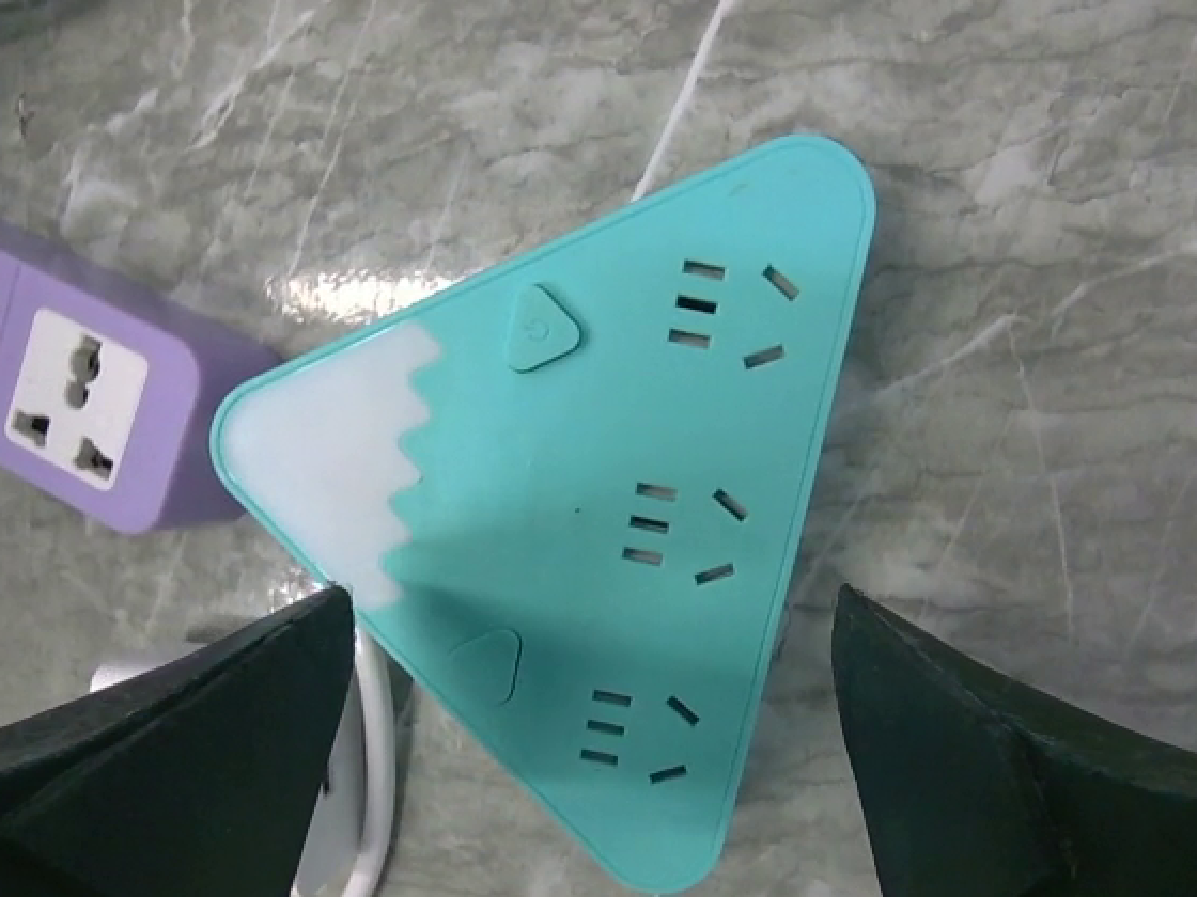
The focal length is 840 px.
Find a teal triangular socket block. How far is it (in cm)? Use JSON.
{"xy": [565, 539], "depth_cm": 16.0}
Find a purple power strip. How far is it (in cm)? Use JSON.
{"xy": [161, 485], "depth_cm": 19.0}
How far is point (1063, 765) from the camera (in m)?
0.07
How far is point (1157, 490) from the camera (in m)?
0.17
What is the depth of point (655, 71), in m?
0.18
